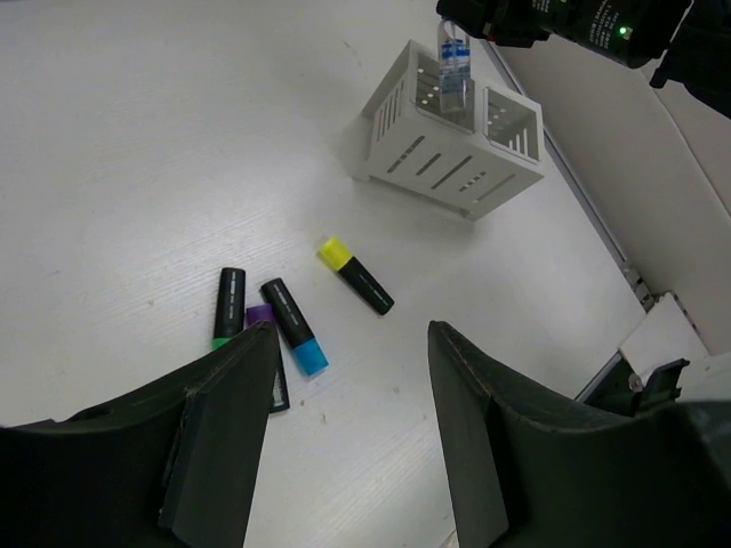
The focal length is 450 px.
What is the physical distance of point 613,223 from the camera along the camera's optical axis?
78.4 centimetres

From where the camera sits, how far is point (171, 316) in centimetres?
41.2

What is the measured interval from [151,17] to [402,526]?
0.610 m

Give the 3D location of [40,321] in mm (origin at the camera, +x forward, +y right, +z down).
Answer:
(367, -272, 34)

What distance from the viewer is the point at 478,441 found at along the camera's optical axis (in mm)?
84

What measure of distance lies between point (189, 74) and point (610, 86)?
2.030 ft

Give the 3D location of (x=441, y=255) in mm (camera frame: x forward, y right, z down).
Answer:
(574, 93, -32)

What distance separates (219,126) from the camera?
1.603 feet

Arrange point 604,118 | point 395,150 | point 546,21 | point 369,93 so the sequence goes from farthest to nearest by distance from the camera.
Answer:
1. point 604,118
2. point 369,93
3. point 395,150
4. point 546,21

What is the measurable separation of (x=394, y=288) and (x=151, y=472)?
1.537ft

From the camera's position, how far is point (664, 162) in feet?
2.250

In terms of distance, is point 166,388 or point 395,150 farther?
point 395,150

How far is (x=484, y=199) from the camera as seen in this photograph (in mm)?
555

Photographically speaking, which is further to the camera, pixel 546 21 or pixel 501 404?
pixel 546 21

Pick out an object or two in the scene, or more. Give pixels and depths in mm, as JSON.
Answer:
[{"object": "metal rail", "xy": [594, 218], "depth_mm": 758}]

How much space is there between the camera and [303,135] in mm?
533

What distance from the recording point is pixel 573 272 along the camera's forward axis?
0.679 m

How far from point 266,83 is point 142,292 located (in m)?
0.289
